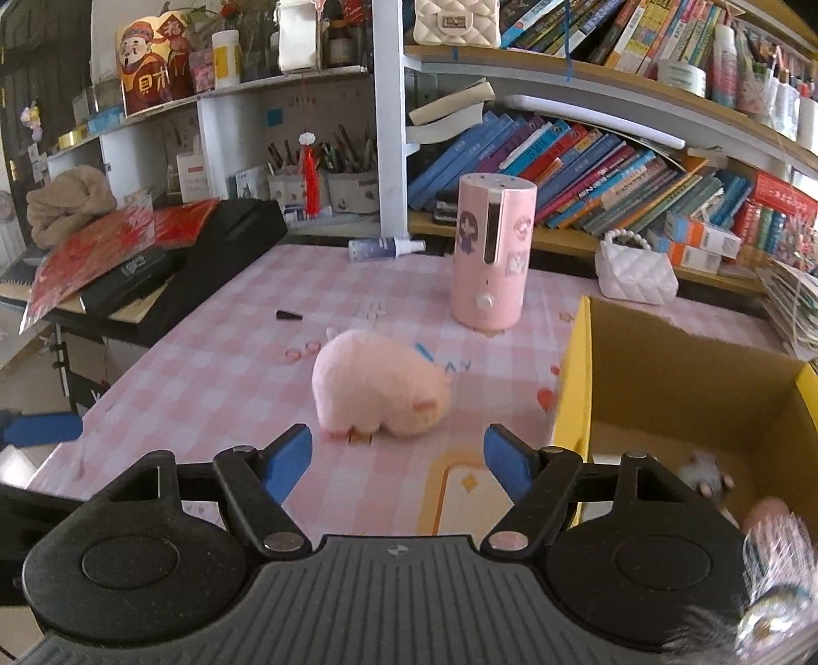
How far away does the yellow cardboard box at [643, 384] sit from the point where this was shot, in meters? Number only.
0.262

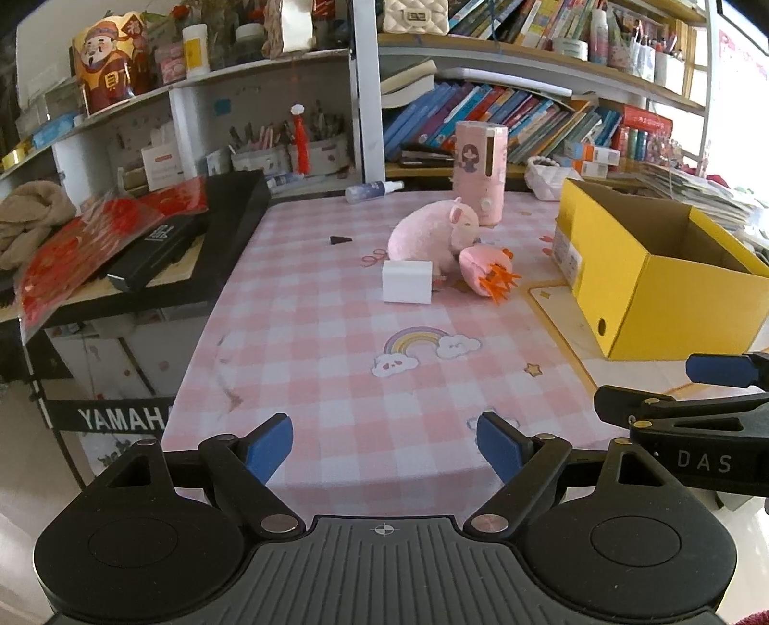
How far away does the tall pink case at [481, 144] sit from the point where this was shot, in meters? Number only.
0.459

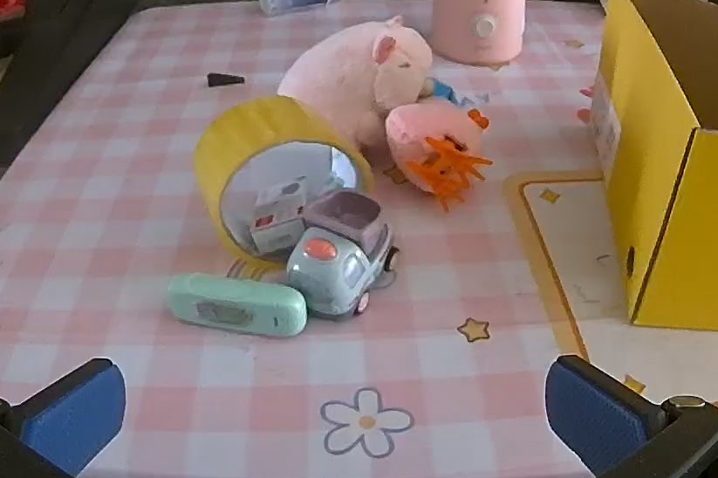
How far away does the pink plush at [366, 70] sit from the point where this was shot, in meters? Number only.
0.392

